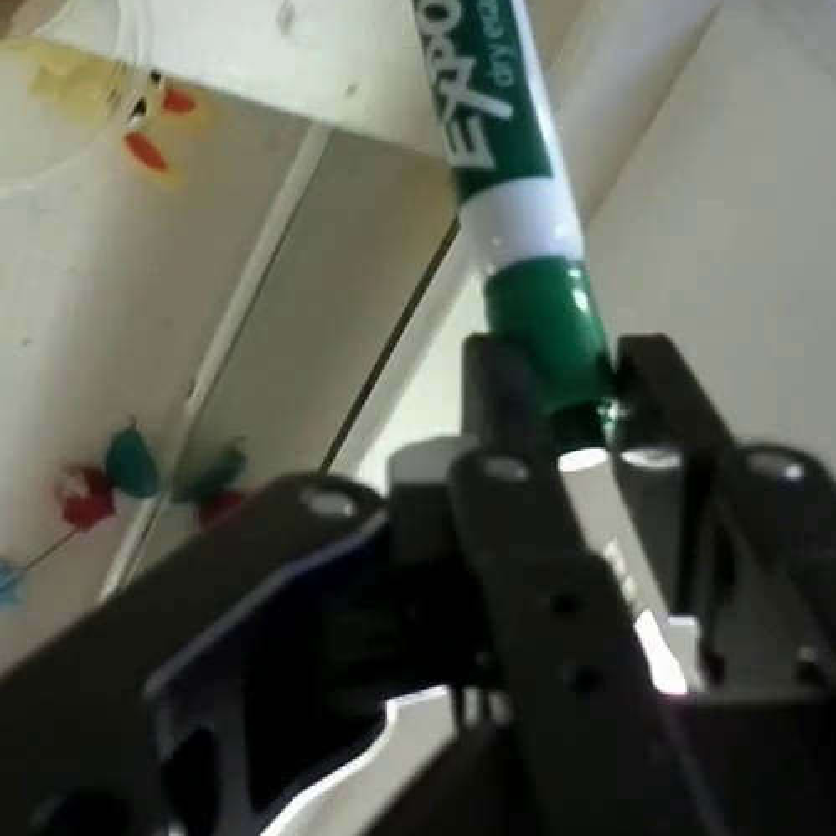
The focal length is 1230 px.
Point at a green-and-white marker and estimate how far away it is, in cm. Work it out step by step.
Location: (478, 62)
Edges: (435, 103), (541, 77)
Apparent size = √((541 − 435)² + (103 − 77)²) = 109 px
Actual size ≈ 1.7 cm
Distance = focal length × actual size ÷ apparent size = 1230 × 1.7 ÷ 109 = 19.2 cm
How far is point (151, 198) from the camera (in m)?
0.735
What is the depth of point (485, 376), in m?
0.156
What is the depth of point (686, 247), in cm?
48.7
